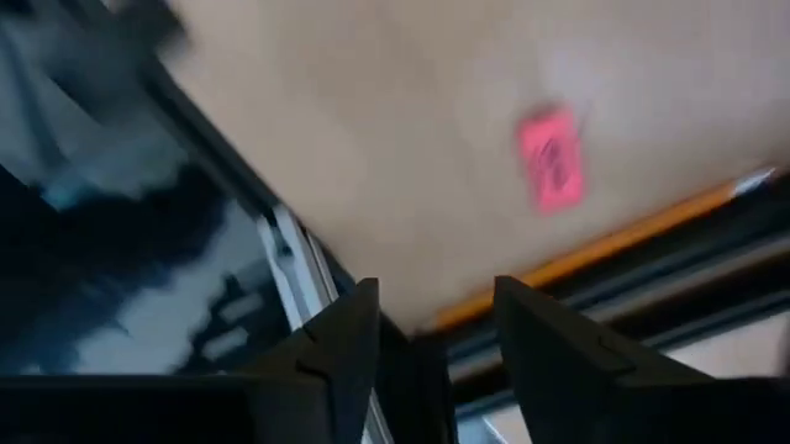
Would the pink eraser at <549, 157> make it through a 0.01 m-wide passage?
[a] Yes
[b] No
b
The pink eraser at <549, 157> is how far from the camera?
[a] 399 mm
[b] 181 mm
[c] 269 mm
b
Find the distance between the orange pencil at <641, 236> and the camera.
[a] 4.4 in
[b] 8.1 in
b
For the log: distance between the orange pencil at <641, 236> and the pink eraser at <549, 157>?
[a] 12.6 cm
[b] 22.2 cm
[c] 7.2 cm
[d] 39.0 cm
c
